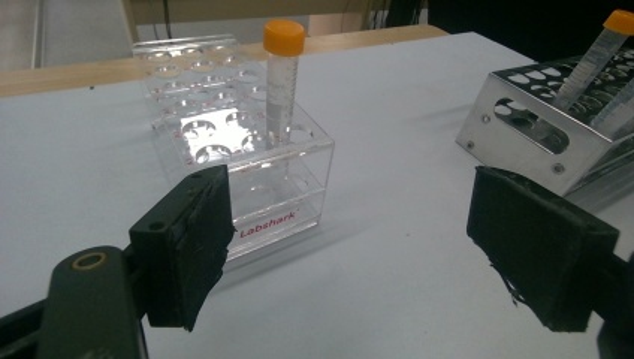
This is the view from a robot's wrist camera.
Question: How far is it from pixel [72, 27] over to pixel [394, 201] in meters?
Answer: Close to 2.550 m.

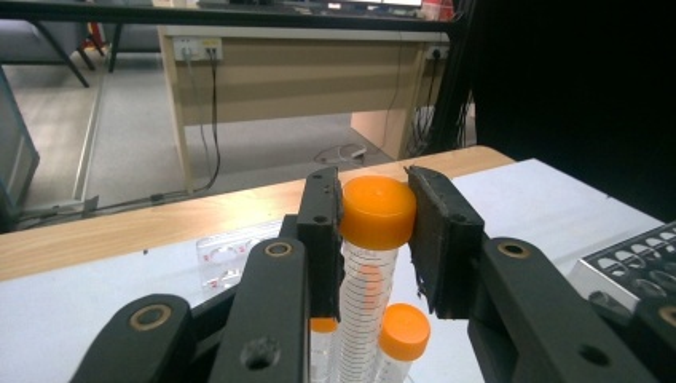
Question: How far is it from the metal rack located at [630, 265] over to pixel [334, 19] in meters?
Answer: Close to 1.191 m.

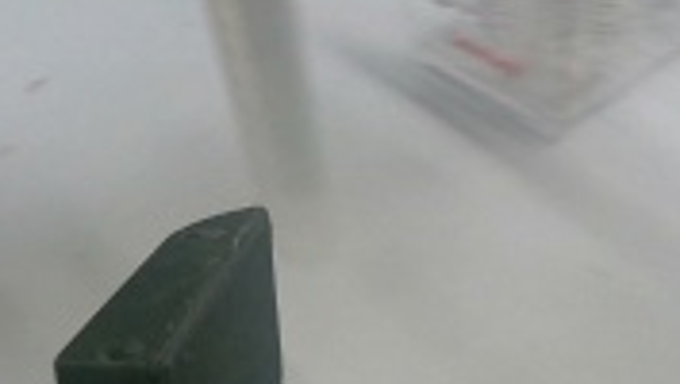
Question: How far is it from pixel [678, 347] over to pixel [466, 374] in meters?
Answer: Close to 0.059 m.

